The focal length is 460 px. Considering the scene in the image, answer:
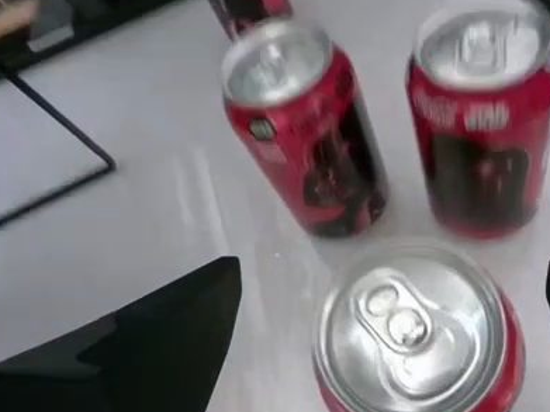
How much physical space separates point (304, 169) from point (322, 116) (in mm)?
31

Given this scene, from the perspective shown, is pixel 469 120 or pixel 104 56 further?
pixel 104 56

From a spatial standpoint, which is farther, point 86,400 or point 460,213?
point 460,213

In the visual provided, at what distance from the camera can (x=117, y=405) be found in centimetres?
6.5

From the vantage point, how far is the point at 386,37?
36.9cm

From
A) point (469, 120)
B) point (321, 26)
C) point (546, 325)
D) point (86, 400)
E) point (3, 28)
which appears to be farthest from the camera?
point (3, 28)

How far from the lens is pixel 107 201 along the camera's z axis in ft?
1.26

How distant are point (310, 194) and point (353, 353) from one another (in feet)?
0.39

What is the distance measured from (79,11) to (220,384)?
445mm

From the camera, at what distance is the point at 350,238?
0.931 ft

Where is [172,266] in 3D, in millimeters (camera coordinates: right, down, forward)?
(-68, 41, 327)

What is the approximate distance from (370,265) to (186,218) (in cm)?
22.9

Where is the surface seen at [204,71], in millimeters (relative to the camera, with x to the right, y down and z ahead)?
(-63, -124, 431)

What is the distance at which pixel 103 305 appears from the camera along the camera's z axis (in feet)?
1.09

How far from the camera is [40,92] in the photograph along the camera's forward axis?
1.672 ft

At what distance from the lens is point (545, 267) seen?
0.23 meters

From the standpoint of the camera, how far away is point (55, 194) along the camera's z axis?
409 millimetres

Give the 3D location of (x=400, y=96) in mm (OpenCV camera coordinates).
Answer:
(94, -82, 329)

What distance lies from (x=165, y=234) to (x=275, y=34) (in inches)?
7.28

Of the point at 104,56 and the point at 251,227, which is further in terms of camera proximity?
the point at 104,56

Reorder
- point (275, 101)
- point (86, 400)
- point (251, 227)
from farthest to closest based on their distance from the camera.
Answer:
1. point (251, 227)
2. point (275, 101)
3. point (86, 400)

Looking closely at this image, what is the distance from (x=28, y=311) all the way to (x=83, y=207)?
85mm

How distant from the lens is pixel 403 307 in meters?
0.12
